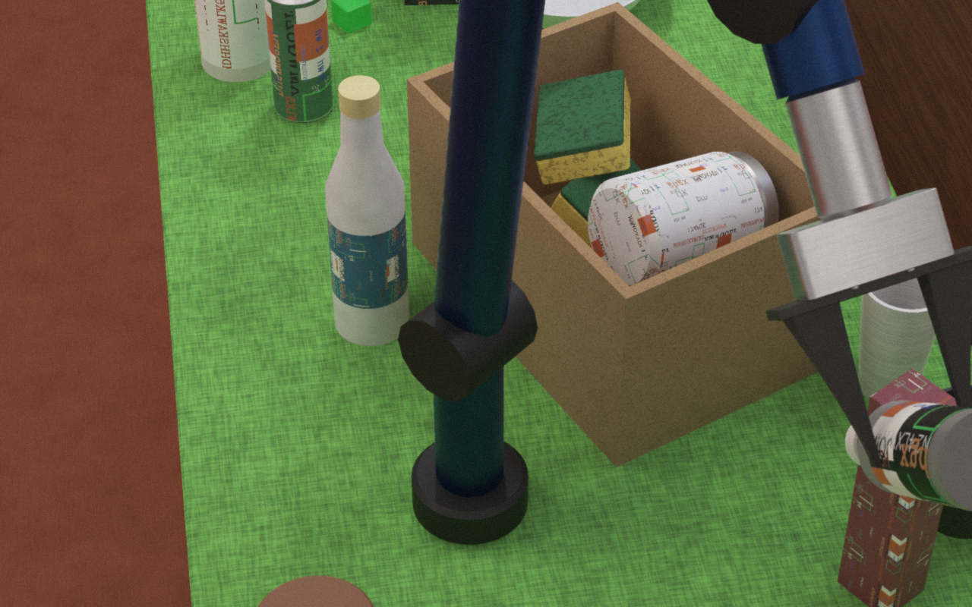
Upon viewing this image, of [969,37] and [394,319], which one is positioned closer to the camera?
[394,319]

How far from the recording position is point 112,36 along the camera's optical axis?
3331 mm

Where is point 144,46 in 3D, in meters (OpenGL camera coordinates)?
(-0.555, 0.418, -3.308)

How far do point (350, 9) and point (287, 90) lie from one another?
0.150 meters

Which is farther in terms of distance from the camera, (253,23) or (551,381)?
(253,23)

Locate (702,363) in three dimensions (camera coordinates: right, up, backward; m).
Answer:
(0.159, -0.044, -1.494)

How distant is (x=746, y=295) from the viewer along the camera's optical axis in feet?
4.831

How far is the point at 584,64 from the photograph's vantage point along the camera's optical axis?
1671 millimetres

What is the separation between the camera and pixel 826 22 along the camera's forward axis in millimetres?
1090

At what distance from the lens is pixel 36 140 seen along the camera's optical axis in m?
3.126

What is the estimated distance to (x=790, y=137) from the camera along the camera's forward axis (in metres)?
1.805

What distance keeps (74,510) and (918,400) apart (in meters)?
1.509

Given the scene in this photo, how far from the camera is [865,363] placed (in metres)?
1.544

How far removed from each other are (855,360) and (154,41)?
74.2cm

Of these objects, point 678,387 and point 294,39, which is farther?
point 294,39

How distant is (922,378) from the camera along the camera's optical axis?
4.320 ft

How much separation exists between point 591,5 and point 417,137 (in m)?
0.406
